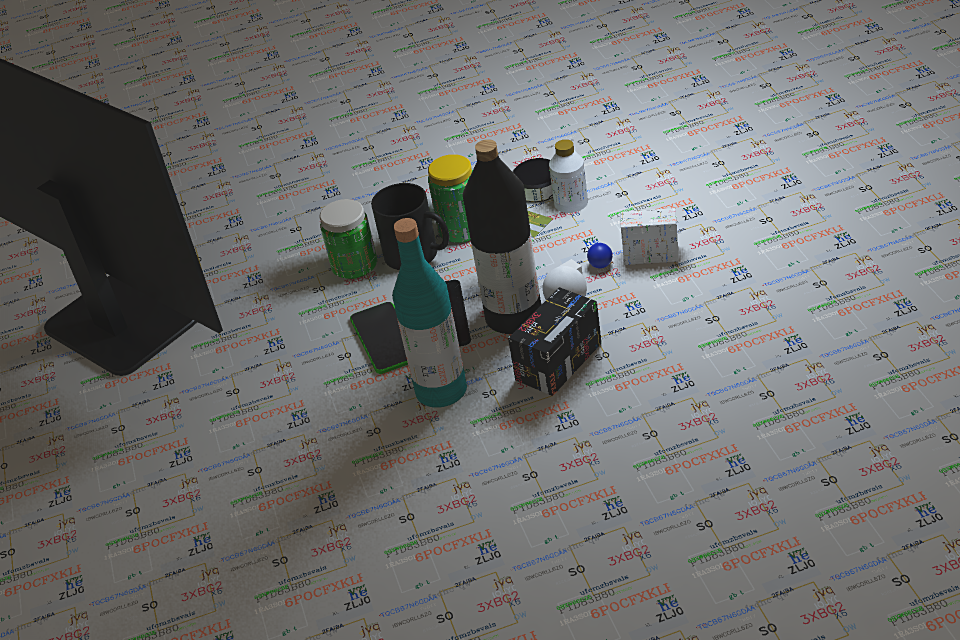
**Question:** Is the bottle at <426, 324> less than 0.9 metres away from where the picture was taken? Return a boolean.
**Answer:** False

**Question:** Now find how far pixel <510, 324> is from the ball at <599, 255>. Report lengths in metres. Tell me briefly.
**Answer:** ~0.19 metres

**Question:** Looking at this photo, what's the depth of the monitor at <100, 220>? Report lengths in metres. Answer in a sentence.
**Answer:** The camera is 2.05 metres from the monitor at <100, 220>.

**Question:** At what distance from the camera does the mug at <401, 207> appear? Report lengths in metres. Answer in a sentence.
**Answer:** It's 2.28 metres away.

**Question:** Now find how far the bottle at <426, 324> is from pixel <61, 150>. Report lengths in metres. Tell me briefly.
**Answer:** Straight line: 0.58 metres.

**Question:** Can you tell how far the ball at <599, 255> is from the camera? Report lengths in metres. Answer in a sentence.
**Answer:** That's 2.16 metres.

